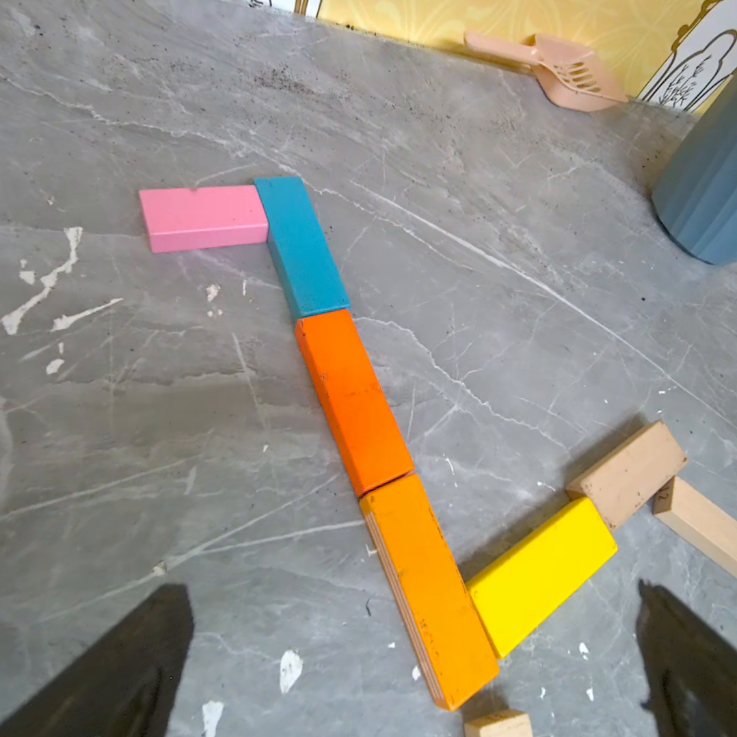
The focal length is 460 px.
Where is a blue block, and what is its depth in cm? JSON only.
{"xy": [299, 246], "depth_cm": 25.8}
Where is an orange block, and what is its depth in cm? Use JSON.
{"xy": [376, 457], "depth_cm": 22.0}
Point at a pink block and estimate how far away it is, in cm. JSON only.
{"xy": [193, 217], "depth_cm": 24.1}
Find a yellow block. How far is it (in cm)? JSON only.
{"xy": [535, 576], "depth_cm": 22.0}
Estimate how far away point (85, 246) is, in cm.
22.8
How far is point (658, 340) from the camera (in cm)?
36.1
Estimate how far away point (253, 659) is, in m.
0.179
